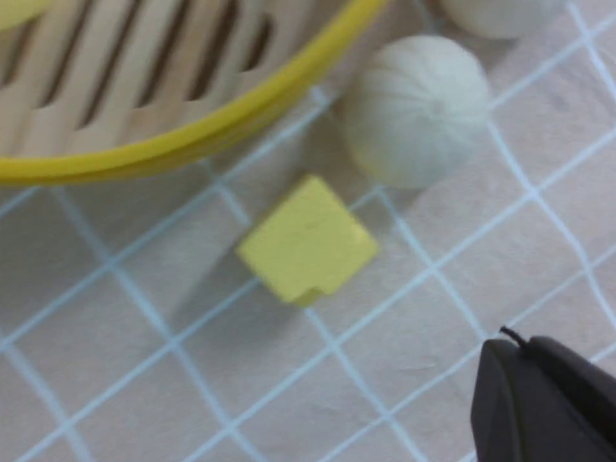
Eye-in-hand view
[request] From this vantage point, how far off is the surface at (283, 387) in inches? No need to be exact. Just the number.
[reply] 9
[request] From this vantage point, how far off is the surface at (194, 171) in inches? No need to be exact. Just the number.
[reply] 9
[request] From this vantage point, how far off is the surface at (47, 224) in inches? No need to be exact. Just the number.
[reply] 9
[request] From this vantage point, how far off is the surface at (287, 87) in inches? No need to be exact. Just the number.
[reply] 6
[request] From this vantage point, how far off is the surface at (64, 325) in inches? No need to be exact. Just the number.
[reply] 9
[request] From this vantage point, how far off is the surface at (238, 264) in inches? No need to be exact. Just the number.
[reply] 9
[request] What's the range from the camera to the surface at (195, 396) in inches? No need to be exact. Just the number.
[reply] 9
